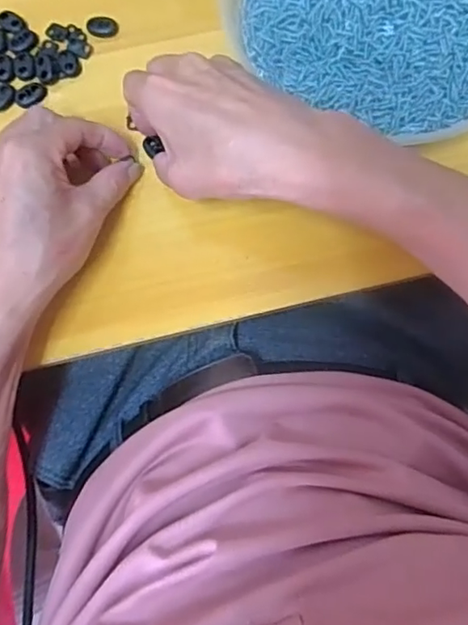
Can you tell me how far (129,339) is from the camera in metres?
0.37

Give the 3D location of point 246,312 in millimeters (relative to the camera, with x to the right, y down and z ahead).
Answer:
(9, 0, 372)

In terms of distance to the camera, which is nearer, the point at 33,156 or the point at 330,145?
the point at 330,145

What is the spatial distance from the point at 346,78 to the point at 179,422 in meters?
0.26

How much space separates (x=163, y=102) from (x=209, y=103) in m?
0.03

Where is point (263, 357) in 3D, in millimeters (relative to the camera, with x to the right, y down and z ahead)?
(20, 30, 372)

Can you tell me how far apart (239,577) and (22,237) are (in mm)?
212

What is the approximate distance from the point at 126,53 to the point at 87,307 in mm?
198

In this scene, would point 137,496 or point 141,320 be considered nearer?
point 137,496

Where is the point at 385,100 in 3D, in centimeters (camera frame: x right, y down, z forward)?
(10.6, -14.8, 36.6)

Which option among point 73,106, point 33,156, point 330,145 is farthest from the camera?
point 73,106

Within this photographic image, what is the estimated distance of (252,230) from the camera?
0.38 m

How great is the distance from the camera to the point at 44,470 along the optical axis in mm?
377

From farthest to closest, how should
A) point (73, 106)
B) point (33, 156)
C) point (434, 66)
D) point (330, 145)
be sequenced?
point (73, 106) → point (434, 66) → point (33, 156) → point (330, 145)

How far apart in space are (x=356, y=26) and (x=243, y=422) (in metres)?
0.28

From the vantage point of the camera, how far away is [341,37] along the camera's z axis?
1.203 feet

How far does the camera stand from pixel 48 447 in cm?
38.2

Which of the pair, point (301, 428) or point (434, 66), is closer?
point (301, 428)

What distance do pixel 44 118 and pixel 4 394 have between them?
171 millimetres

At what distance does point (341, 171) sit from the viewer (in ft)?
0.93

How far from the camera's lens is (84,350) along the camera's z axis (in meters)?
0.37

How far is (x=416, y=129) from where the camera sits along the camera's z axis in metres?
0.36

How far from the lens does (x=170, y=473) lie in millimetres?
318
